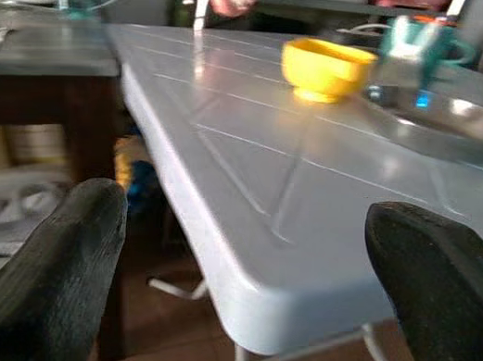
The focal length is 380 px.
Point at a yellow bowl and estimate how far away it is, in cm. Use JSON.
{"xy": [327, 71], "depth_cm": 40.6}
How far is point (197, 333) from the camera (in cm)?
98.1
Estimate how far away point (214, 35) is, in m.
0.759
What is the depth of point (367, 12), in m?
0.942
